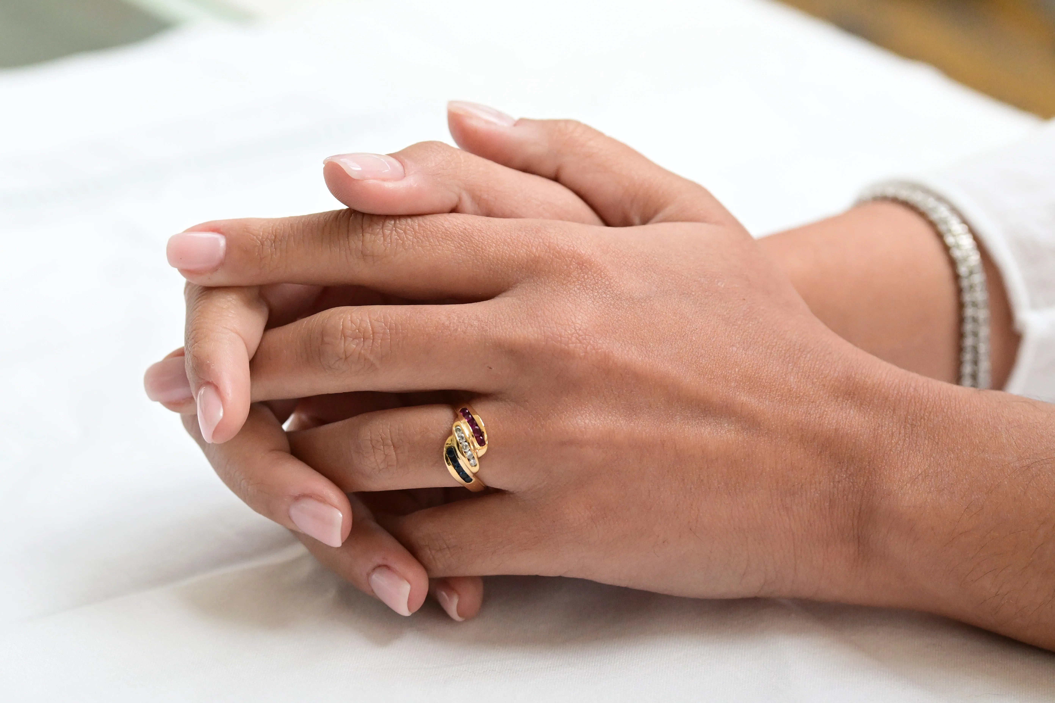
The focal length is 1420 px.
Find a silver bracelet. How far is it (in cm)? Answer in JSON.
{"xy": [964, 272], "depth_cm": 38.6}
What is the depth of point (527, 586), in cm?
32.9
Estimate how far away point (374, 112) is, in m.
0.52
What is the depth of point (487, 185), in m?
0.33
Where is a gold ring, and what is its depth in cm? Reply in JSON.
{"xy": [466, 448], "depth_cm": 29.9}
